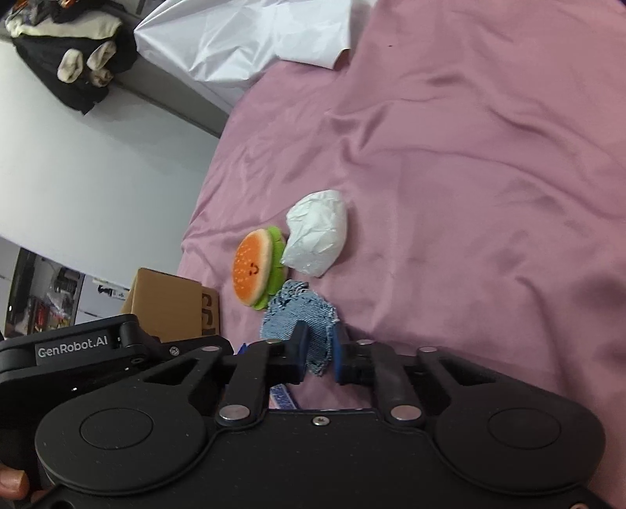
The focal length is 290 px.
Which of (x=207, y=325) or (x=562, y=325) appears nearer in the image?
(x=562, y=325)

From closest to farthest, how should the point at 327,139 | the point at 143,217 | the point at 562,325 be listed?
the point at 562,325 → the point at 327,139 → the point at 143,217

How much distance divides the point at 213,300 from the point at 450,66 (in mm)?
305

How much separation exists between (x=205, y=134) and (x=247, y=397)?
65.61 inches

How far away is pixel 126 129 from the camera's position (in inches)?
43.87

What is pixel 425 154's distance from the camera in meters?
0.148

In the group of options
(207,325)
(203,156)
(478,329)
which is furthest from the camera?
(203,156)

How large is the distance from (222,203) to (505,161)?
352 mm

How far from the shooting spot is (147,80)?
104.6cm

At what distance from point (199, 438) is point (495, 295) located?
107 millimetres

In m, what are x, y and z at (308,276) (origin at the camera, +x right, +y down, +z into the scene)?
(-0.008, 0.012, 0.187)

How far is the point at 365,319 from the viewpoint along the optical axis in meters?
0.146

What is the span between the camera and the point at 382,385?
0.228ft

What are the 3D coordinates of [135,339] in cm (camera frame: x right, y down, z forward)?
(-7.0, 3.1, 9.2)

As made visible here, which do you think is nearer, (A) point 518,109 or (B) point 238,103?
(A) point 518,109

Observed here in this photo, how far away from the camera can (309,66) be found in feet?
1.063

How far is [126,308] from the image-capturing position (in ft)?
1.024

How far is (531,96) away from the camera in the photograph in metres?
0.100

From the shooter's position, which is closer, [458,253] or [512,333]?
[512,333]

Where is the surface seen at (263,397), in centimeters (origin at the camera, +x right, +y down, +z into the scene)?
(-1.4, 3.3, 6.3)

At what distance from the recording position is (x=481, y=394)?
0.057 m

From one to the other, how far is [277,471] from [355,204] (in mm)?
156

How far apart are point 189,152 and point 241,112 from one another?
3.595 ft
